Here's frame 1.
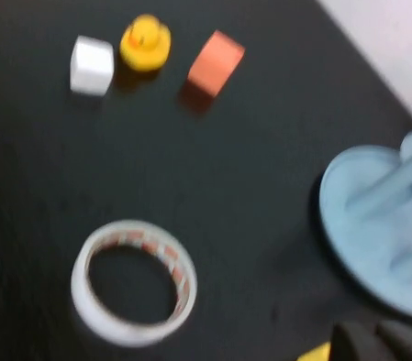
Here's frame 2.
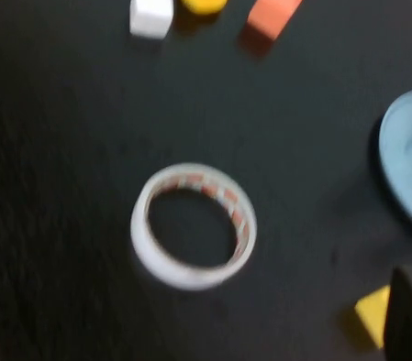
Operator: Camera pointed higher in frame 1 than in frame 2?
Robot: yes
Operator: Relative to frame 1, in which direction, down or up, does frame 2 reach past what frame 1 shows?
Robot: down
